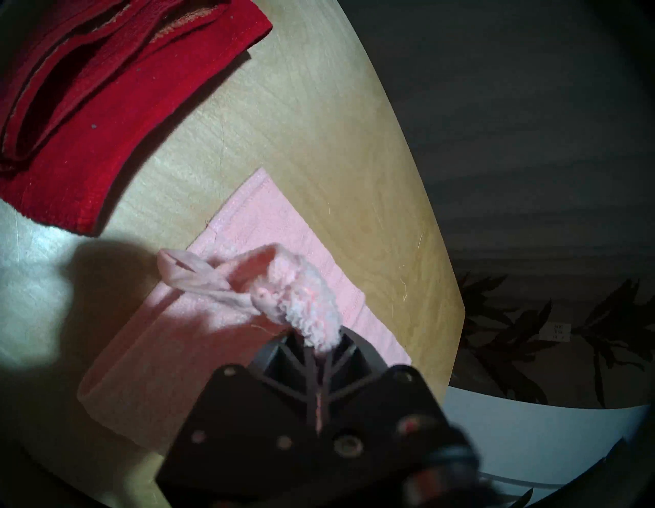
What's the depth of point (x=519, y=114) in this frame?
0.626 m

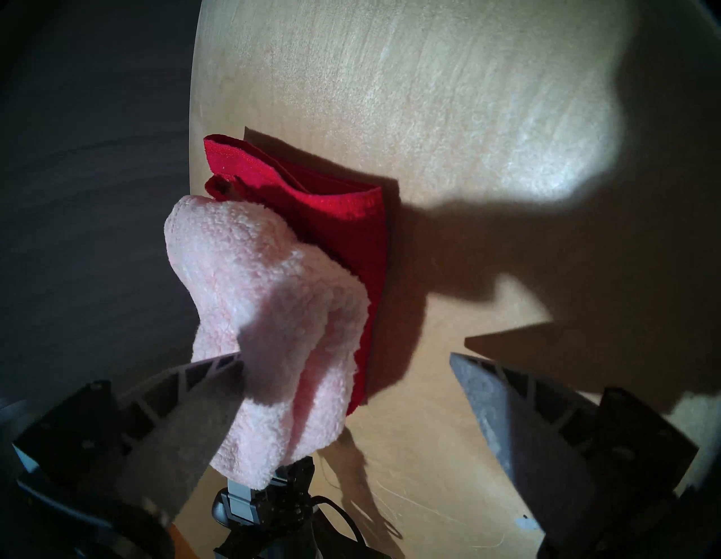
What's the depth of point (x=347, y=343) in this frame?
0.118 m

